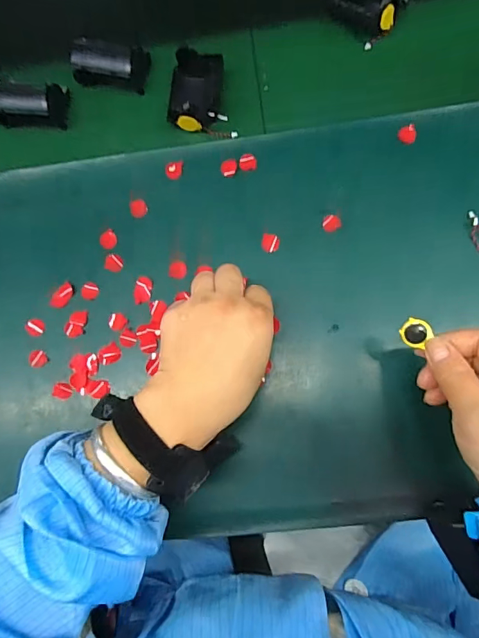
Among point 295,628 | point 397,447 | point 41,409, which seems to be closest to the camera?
point 295,628

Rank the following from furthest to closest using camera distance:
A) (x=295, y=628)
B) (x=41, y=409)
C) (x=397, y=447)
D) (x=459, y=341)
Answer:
(x=41, y=409)
(x=397, y=447)
(x=459, y=341)
(x=295, y=628)

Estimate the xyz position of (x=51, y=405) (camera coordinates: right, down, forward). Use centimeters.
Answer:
(-17.0, 7.9, 38.4)

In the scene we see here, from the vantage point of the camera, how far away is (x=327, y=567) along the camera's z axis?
37.8cm

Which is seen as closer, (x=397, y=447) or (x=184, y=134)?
(x=397, y=447)

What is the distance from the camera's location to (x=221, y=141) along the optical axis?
1.357ft

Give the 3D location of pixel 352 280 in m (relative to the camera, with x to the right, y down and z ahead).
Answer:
(0.101, -0.035, 0.379)

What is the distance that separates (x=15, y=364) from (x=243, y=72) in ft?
1.207

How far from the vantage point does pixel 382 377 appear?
36.1 centimetres

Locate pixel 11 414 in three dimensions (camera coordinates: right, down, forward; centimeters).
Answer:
(-20.9, 8.7, 38.8)

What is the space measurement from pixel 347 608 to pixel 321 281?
0.803 feet

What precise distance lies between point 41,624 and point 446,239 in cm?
41.1

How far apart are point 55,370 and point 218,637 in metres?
0.258

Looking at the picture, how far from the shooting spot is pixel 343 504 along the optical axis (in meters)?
0.346

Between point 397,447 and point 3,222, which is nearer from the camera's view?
point 397,447

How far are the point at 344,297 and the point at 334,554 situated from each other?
0.786 ft

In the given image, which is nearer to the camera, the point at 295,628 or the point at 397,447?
the point at 295,628

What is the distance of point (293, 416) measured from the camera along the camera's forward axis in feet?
1.195

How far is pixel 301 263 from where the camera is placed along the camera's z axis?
1.278 feet

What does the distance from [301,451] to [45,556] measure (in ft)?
0.660

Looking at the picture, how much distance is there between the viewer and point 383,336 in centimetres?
36.7

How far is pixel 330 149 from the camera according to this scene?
0.398 m

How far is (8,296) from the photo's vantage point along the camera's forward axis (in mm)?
409
